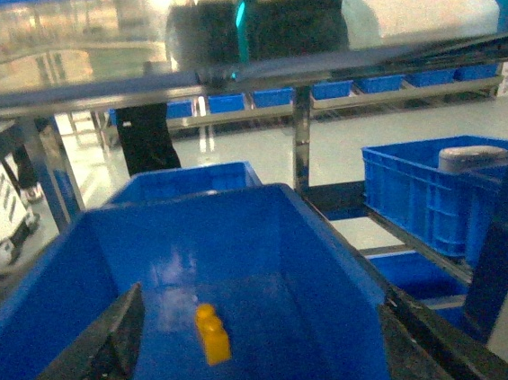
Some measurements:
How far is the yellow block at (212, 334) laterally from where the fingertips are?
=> left by 2.5 cm
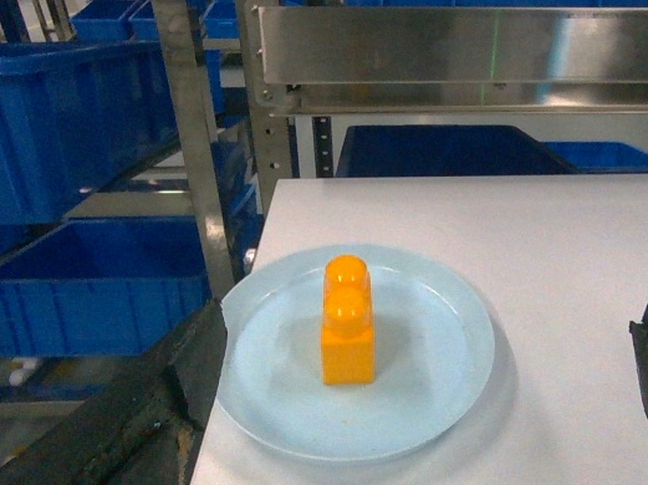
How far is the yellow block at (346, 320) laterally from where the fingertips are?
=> left by 2.8 cm
